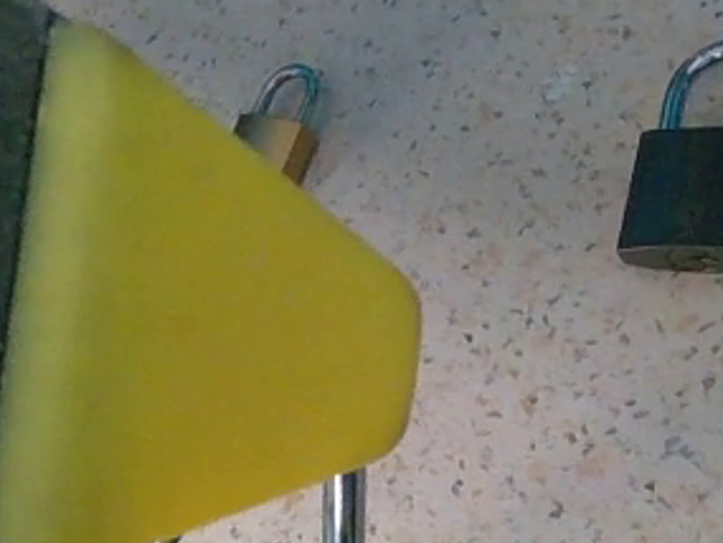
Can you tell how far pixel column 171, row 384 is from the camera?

Roughly 6.2 cm.

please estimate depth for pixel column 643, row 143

That's 21.6 cm.

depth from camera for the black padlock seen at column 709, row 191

I'd estimate 20.3 cm.

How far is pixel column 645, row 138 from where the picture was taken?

That's 21.7 cm.

